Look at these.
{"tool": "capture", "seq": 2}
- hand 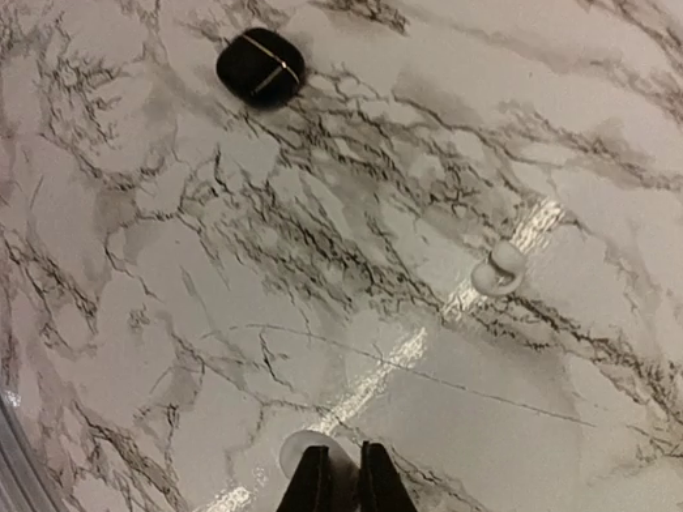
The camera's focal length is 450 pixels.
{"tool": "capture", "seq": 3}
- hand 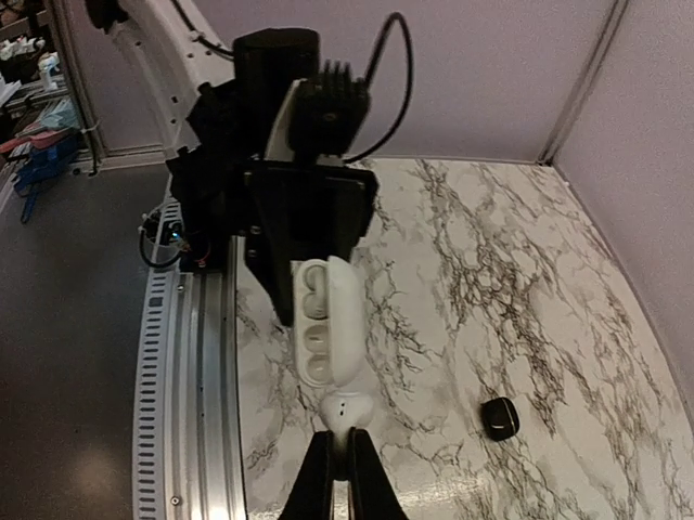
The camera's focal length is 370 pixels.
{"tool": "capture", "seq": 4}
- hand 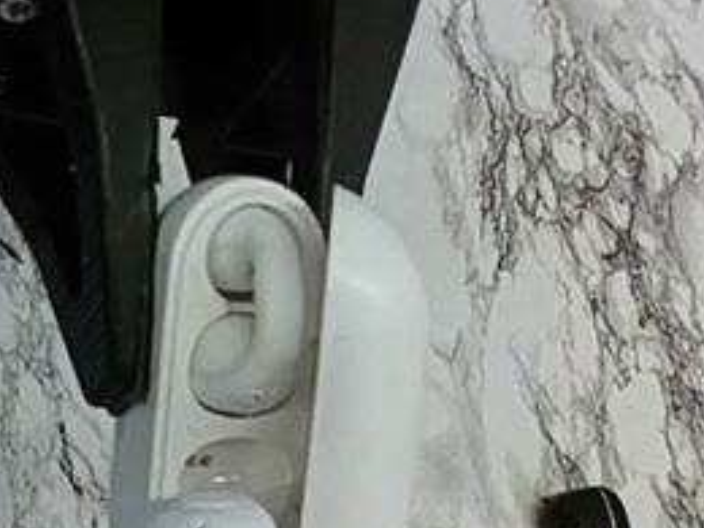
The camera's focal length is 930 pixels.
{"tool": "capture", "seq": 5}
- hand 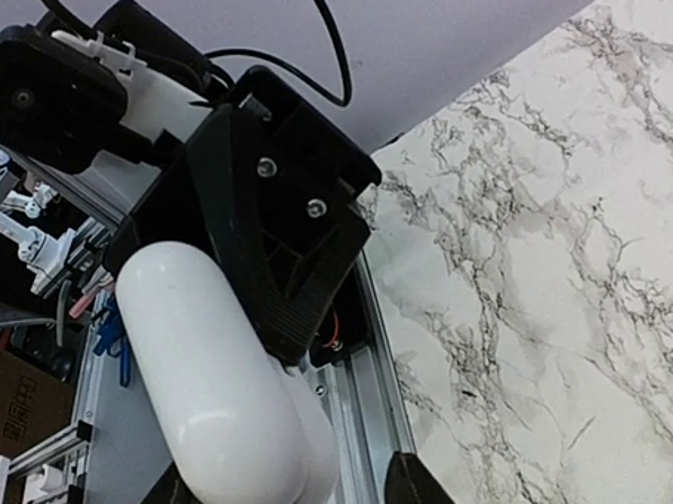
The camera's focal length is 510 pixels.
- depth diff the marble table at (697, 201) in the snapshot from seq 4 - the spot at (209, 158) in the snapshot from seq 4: 38.3 cm
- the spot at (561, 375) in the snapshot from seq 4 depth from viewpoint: 46.8 cm
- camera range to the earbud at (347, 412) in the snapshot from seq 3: 9.4 cm
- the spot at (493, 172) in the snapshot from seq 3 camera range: 72.0 cm
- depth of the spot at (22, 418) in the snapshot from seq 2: 26.2 cm
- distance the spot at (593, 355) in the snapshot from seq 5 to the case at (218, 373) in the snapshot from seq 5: 32.5 cm
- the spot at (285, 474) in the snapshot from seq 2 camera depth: 21.7 cm
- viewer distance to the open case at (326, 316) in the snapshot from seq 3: 18.1 cm
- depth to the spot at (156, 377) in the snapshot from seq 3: 39.9 cm
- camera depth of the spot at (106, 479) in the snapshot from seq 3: 31.3 cm
